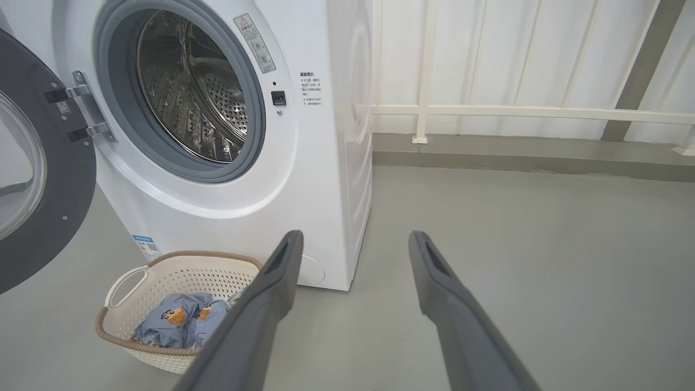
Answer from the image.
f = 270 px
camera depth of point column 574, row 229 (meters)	0.771
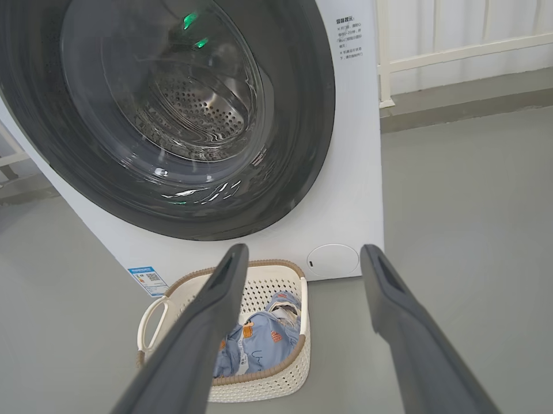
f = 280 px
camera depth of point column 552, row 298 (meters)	0.460
